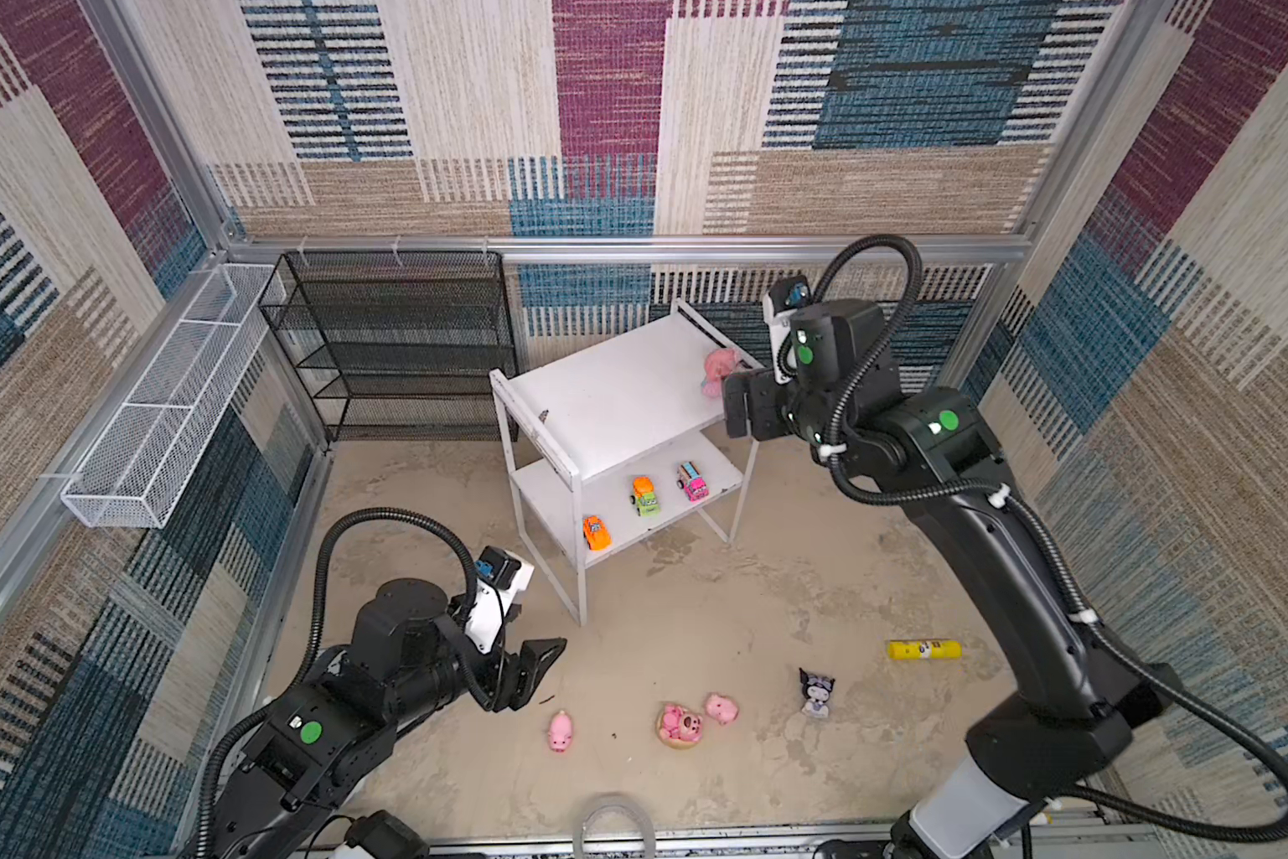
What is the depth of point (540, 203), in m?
0.929
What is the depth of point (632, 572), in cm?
102.6
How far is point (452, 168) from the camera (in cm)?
88.1
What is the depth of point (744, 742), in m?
0.857
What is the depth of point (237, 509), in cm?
99.0
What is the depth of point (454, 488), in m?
1.143
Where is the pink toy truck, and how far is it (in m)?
(693, 486), 0.899 m
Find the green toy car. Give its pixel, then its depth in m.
(643, 496), 0.884 m
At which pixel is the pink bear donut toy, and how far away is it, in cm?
(679, 727), 83.7 cm
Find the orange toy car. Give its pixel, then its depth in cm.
(597, 535), 84.5 cm
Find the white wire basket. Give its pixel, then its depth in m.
(135, 470), 0.720 m
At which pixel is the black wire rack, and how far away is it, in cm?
(385, 344), 112.0 cm
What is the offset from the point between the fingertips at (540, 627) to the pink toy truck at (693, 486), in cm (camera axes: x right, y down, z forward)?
19.6, -15.3, 21.0
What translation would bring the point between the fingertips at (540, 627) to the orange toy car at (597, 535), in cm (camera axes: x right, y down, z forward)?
6.1, -8.7, 15.7
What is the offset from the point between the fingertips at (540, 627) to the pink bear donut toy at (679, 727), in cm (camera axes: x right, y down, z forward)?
16.9, 16.5, 14.9
